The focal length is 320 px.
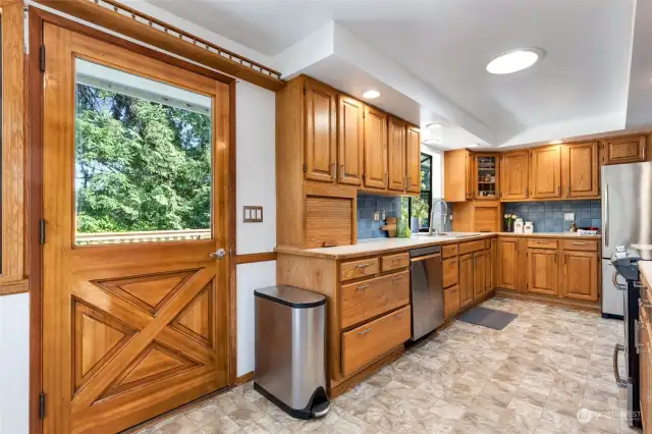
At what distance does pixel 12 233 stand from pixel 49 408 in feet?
2.84

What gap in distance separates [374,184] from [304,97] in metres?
1.06

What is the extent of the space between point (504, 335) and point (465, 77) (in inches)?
99.3

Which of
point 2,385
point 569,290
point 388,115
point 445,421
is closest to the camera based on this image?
point 2,385

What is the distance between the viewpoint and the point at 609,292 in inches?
143

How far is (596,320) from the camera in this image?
3604 millimetres

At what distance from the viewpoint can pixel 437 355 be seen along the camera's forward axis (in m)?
2.71

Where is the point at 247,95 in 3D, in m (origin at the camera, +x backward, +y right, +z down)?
(-2.37, -0.59, -0.91)

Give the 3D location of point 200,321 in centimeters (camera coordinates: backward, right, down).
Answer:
(-210, -84, 70)

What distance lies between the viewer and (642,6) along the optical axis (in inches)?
64.7

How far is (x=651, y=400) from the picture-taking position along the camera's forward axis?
116 centimetres

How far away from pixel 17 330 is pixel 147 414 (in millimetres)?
829

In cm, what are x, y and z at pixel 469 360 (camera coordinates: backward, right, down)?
(-260, 118, 118)

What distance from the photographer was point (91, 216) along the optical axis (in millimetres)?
1707

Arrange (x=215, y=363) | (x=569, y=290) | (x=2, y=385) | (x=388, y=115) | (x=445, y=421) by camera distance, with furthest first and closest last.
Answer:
(x=569, y=290) → (x=388, y=115) → (x=215, y=363) → (x=445, y=421) → (x=2, y=385)

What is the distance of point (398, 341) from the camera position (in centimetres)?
258

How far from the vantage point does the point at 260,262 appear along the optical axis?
2.42m

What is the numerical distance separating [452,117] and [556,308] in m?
2.87

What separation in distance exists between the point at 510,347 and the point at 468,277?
1.03 metres

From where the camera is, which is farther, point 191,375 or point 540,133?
point 540,133

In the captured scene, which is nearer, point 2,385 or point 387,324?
point 2,385

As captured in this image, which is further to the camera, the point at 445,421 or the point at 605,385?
the point at 605,385

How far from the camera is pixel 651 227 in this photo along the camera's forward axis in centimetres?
332
